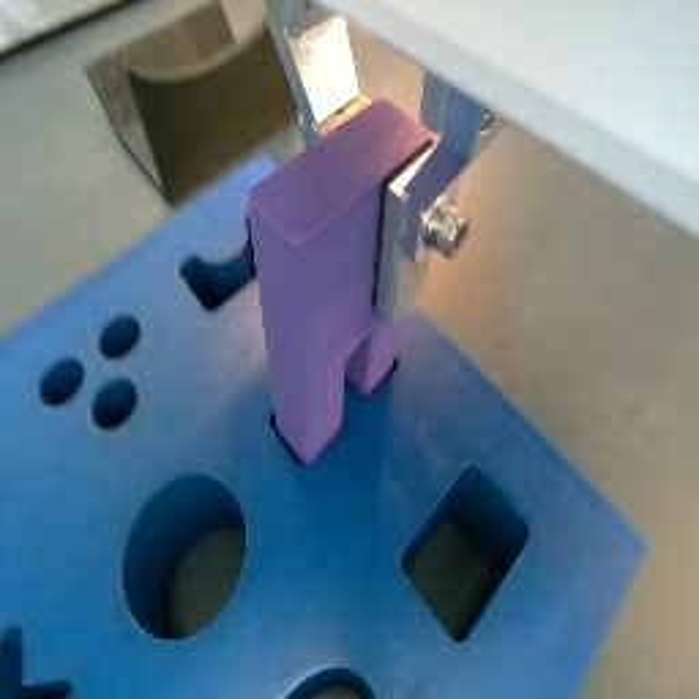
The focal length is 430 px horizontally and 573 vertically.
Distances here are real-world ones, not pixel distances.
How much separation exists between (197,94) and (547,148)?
0.872 ft

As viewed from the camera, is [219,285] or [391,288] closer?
[391,288]

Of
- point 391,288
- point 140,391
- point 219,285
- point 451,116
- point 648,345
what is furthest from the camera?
point 648,345

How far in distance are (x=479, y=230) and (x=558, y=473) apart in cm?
16.5

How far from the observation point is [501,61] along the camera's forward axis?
0.217 feet

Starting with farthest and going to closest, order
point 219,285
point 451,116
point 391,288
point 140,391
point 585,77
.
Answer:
point 219,285 > point 140,391 > point 391,288 > point 451,116 > point 585,77

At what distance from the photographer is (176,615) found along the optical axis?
0.611 ft

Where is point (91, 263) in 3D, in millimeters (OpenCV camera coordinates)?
(-164, -44, 279)

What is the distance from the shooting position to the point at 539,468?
0.168 meters

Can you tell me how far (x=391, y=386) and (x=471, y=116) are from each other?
9.5cm

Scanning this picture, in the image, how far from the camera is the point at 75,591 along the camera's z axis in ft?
0.477

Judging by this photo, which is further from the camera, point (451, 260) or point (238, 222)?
point (451, 260)

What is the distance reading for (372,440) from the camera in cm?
17.2

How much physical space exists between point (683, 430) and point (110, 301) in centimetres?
30.3

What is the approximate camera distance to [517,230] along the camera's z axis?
0.298 m

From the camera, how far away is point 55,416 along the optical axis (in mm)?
174

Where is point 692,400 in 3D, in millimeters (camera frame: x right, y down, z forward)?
(200, 20, 241)

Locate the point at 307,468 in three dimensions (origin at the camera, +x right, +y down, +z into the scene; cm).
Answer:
(-1.3, 3.4, 16.7)

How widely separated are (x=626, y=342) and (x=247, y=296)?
0.740 ft

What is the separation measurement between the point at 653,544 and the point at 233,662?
0.652ft

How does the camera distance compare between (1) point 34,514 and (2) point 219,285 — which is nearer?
(1) point 34,514

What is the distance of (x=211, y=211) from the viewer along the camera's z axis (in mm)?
229

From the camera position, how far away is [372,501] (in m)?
0.161
